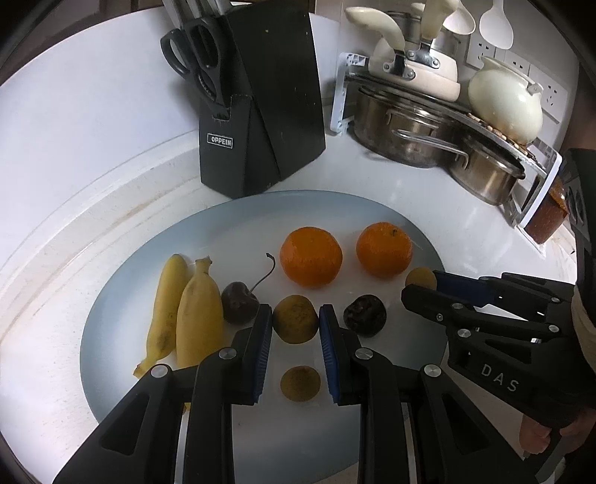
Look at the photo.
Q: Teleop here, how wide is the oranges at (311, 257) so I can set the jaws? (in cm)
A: 4.5 centimeters
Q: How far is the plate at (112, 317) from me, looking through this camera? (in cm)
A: 13.4 centimeters
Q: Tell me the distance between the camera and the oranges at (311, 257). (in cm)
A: 15.6 centimeters
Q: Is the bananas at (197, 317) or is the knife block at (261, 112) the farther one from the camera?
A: The knife block
